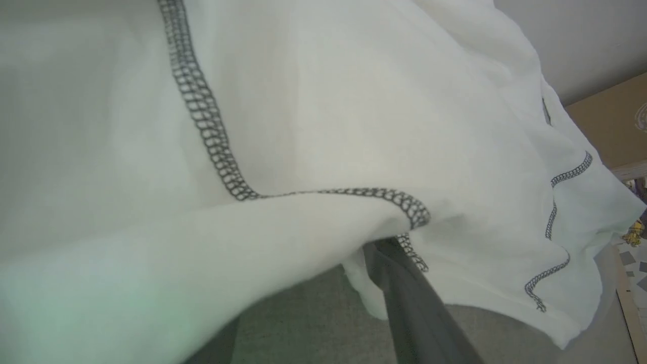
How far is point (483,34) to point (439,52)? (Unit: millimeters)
64 millimeters
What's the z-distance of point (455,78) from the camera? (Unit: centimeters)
17 centimeters
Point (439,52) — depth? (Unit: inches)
7 inches
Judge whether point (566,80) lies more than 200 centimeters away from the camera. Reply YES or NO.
NO
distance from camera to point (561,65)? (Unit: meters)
0.72 meters
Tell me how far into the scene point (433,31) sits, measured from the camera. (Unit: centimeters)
17 centimeters
